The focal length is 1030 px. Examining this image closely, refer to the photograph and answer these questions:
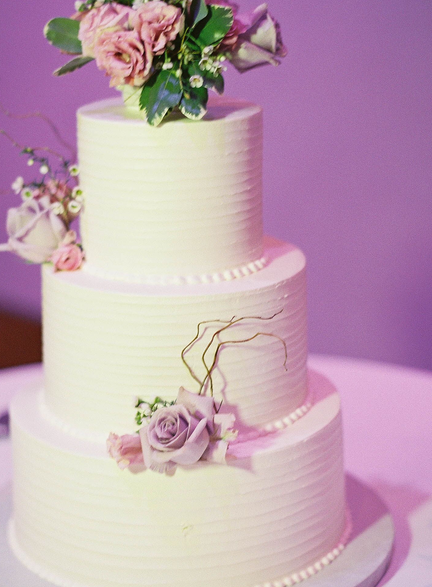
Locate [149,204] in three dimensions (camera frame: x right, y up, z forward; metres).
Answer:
(-0.13, 0.18, 2.06)

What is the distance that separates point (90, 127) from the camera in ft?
6.94

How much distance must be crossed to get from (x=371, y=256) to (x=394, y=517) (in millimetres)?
1976

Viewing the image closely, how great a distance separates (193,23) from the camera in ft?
6.70

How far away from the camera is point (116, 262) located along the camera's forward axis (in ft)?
7.02

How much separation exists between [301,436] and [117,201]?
0.61 m

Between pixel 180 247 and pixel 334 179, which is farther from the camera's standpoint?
pixel 334 179

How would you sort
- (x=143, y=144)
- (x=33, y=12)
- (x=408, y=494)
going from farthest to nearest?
1. (x=33, y=12)
2. (x=408, y=494)
3. (x=143, y=144)

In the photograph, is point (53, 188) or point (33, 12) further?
point (33, 12)

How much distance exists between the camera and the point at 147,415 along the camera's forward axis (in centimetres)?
199

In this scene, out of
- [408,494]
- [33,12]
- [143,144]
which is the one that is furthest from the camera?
[33,12]

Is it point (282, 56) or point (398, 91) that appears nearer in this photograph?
point (282, 56)

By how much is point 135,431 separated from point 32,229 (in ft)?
1.62

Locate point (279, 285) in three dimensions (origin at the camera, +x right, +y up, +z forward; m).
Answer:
(0.13, 0.02, 2.11)

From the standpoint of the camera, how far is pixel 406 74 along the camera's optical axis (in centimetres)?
406

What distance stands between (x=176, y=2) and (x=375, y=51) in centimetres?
214

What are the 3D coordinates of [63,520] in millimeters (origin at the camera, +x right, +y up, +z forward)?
(-316, -470, 2134)

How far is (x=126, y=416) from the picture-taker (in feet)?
6.88

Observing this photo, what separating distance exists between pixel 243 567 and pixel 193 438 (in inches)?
14.3

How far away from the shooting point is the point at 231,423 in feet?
6.41

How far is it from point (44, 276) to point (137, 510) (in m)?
0.57

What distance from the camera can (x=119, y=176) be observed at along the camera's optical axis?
2.08m

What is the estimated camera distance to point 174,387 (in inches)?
81.0
